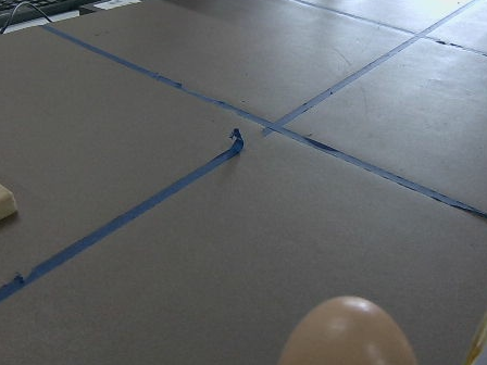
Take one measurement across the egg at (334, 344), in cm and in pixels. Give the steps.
True size ≈ 3.9 cm
Edge pixels: (286, 344), (410, 344)
Apparent size = 410 − 286 = 124 px
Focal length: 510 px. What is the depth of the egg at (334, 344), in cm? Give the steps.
Depth = focal length × true size ÷ apparent size = 510 × 3.9 ÷ 124 = 16.0 cm
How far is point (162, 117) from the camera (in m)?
0.52
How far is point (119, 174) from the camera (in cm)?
42.6
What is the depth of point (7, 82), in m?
0.55
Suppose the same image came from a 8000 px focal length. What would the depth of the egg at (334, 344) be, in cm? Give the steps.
Depth = focal length × true size ÷ apparent size = 8000 × 3.9 ÷ 124 = 251.6 cm
